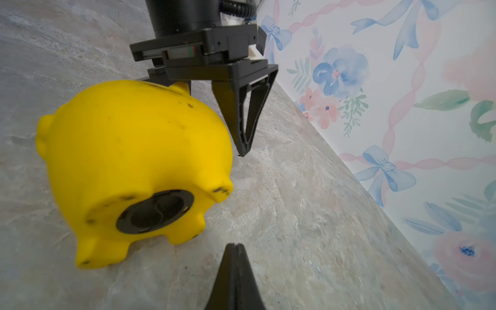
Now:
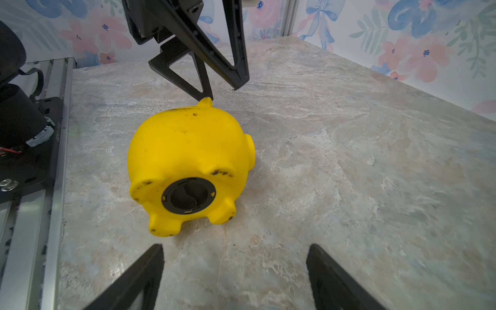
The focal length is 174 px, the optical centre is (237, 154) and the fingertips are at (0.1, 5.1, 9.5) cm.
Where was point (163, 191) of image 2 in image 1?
[131, 205]
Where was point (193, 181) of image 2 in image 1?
[175, 193]
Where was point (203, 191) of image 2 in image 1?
[175, 204]
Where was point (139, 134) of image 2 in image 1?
[97, 106]
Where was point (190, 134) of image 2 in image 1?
[189, 133]
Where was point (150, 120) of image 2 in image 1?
[118, 89]
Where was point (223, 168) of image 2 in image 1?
[226, 186]
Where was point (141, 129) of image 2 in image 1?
[101, 97]
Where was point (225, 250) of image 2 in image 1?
[175, 276]
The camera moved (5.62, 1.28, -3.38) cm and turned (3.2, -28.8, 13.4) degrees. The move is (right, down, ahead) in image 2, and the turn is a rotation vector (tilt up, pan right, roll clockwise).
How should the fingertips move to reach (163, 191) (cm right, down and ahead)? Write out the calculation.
Same point in image 1: (131, 205)
Lens distortion: small
Without the rotation = (131, 205) rotated by (-3.2, 28.8, -13.4) degrees = (241, 219)
Shift in x = 241 - 163 = 78 px
Pixels from centre = 241 - 237 = 4 px
Depth = (focal length × move right - pixels from centre × move ahead) / shift = (174 × 5.62 - 4 × (-3.38)) / 78 = (977.88 - (-13.52)) / 78 = 991.4 / 78 = 12.7 cm
Right of the camera ≈ -5.4 cm
Down from the camera ≈ 2.5 cm
From the fingertips = (right, down, depth) - fingertips = (-5.4, 2.5, 12.7) - (0.1, 5.1, 9.5) = (-5.5, -2.6, 3.2) cm
Between the fingers? no
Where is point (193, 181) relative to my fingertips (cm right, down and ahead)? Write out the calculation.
Same point in image 1: (175, 193)
Lens distortion: small
Without the rotation = (175, 193) rotated by (-3.2, 28.8, -13.4) degrees = (276, 205)
Shift in x = 276 - 193 = 83 px
Pixels from centre = 276 - 237 = 39 px
Depth = (focal length × move right - pixels from centre × move ahead) / shift = (174 × 5.62 - 39 × (-3.38)) / 83 = (977.88 - (-131.82)) / 83 = 1109.7 / 83 = 13.4 cm
Right of the camera ≈ -3.3 cm
Down from the camera ≈ 1.9 cm
From the fingertips = (right, down, depth) - fingertips = (-3.3, 1.9, 13.4) - (0.1, 5.1, 9.5) = (-3.4, -3.2, 3.9) cm
Between the fingers? no
